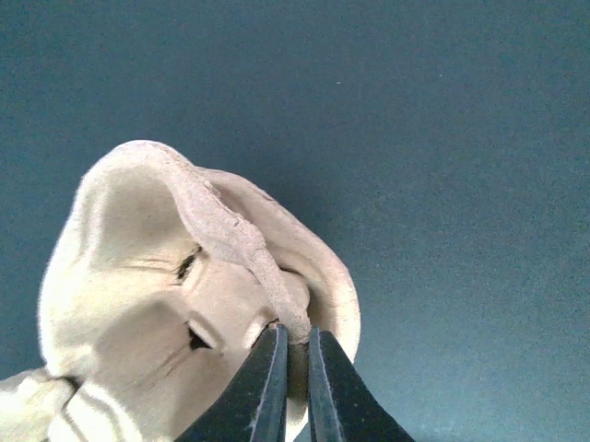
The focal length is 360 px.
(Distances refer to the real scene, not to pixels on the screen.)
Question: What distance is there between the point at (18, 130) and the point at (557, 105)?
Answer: 29.0 centimetres

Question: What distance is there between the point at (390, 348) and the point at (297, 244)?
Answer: 10.1 centimetres

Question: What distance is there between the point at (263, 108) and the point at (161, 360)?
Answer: 13.0 centimetres

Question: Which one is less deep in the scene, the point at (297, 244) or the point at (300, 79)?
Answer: the point at (297, 244)

